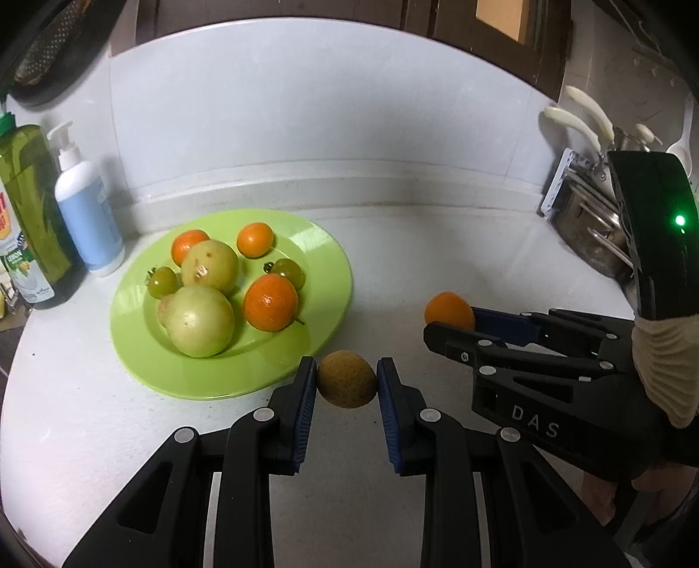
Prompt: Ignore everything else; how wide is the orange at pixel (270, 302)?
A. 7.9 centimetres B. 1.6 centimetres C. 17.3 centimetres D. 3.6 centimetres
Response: D.

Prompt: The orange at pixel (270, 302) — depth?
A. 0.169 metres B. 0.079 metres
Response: A.

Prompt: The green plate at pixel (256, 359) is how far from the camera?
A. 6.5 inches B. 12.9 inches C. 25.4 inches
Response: A.

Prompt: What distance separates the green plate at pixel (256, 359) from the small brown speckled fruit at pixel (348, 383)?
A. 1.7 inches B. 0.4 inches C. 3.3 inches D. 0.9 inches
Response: C.

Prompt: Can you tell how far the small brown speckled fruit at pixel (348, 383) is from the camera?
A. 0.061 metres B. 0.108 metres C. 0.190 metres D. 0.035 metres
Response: B.

